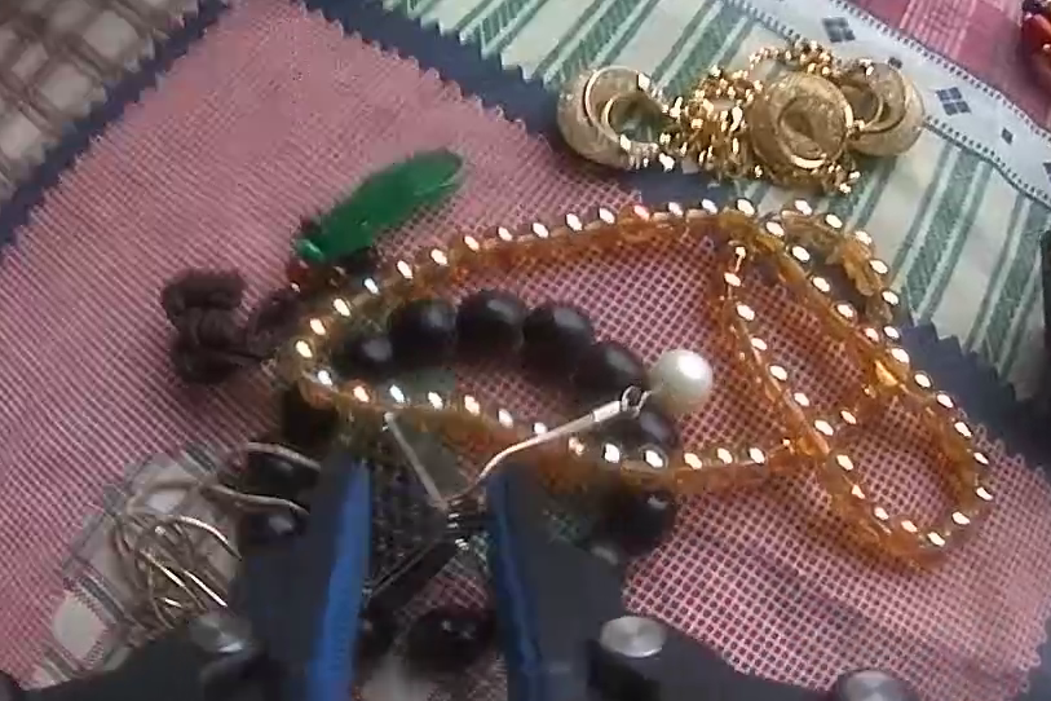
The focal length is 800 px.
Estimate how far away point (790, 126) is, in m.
0.154
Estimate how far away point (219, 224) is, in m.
0.170
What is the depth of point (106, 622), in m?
0.139
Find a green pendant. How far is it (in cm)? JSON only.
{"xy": [391, 206], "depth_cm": 16.0}
